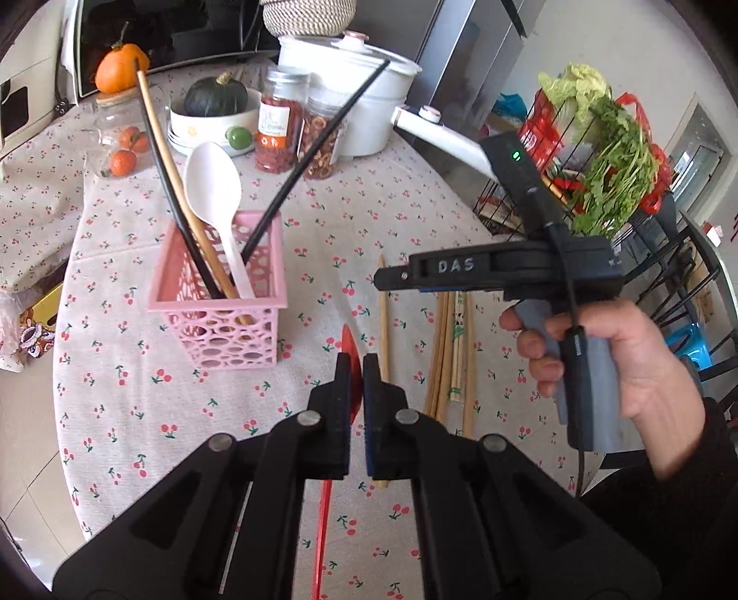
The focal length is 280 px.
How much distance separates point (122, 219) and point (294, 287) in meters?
0.237

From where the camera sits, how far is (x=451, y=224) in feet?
1.320

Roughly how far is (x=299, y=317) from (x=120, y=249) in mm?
217

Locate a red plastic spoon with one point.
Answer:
[348,347]

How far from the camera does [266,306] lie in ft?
0.448

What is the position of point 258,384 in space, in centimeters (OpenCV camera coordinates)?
(-7.7, 7.4, 20.6)

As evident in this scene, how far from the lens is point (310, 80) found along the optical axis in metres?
0.276

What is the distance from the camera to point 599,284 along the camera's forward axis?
0.105 metres

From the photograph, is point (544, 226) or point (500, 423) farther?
point (500, 423)

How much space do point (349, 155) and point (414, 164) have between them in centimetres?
13.7

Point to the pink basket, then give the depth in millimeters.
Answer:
(222, 323), 149 millimeters

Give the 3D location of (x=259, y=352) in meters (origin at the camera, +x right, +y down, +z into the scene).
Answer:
(-0.069, 0.044, 0.189)

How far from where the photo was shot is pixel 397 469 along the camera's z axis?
65 mm

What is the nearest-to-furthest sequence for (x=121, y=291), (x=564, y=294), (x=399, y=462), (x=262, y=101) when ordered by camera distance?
(x=399, y=462) < (x=564, y=294) < (x=121, y=291) < (x=262, y=101)

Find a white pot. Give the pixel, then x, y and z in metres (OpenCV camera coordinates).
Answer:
(373, 122), at (0.026, -0.252, 0.371)

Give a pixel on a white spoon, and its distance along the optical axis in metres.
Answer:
(213, 185), 0.150 metres

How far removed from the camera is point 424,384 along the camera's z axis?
242 millimetres

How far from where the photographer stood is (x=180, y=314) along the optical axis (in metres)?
0.132

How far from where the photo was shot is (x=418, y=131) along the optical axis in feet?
1.263

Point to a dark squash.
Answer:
(215, 104)

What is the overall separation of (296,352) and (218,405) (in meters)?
0.080

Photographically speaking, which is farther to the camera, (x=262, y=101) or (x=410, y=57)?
(x=410, y=57)
